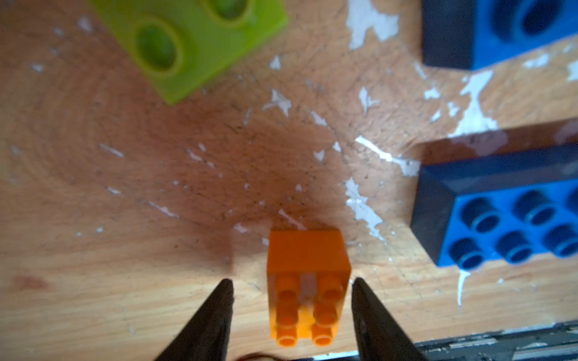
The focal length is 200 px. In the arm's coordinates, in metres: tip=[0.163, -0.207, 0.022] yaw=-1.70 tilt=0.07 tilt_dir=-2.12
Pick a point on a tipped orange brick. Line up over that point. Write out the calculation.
Tipped orange brick: pixel (307, 253)
Spot straight below the gripper: (290, 270)
Offset right in the image ≈ 0.006 m
Offset up in the image ≈ 0.025 m
Image right, in the arm's axes = (cos(yaw), sin(yaw)) = (cos(-1.70), sin(-1.70)) = (-0.129, -0.992)
Image up, in the arm's axes = (-sin(yaw), cos(yaw)) = (0.992, -0.129)
Move = offset right · image right + offset up · image up = 0.006 · (-0.129, -0.992) + 0.025 · (0.992, -0.129) = (0.024, -0.009) m
Goal = tip + move = (0.163, -0.207) + (0.024, -0.009) = (0.187, -0.216) m
Length of the move = √(0.024² + (-0.009)²) = 0.026 m
Lined up before moving (within 0.02 m)? 0.026 ≥ 0.02, so no
